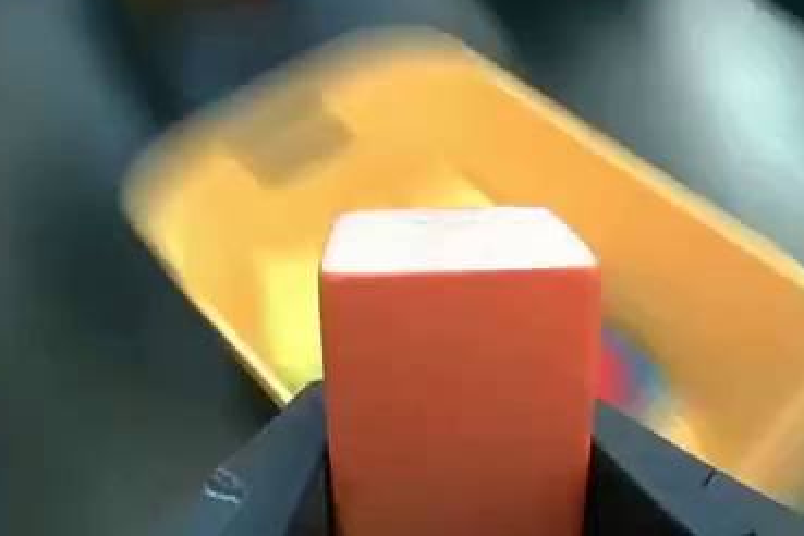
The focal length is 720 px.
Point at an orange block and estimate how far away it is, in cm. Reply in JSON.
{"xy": [458, 288], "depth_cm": 7.3}
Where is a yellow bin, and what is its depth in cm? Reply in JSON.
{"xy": [395, 125], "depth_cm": 30.0}
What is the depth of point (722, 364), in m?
0.243
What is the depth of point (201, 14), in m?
0.440
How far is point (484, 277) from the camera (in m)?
0.073
